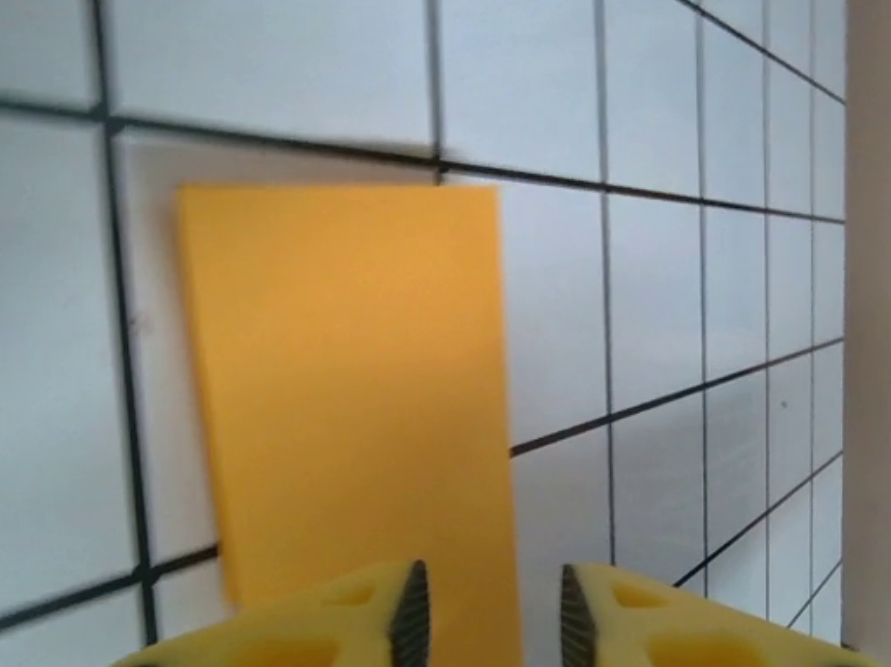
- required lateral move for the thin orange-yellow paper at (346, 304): Left.
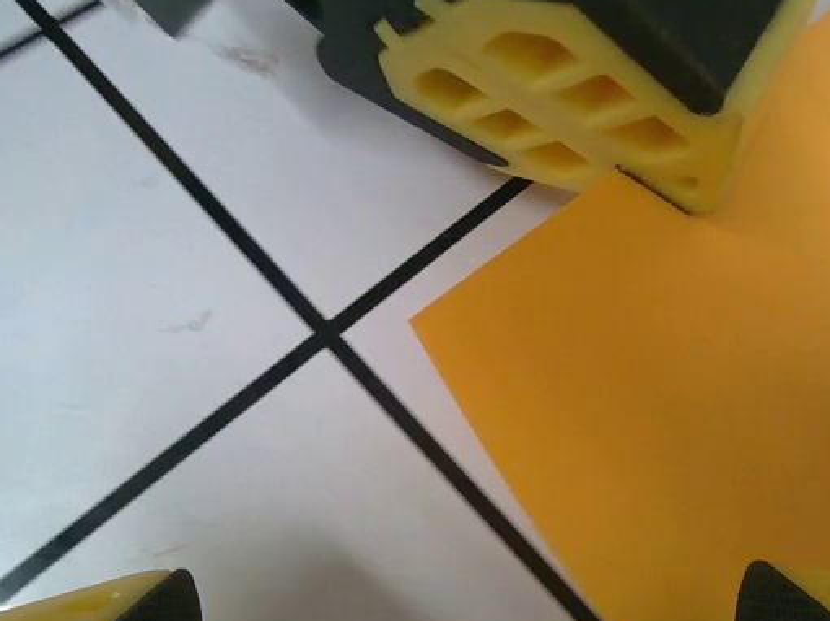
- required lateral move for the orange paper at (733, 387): Right.
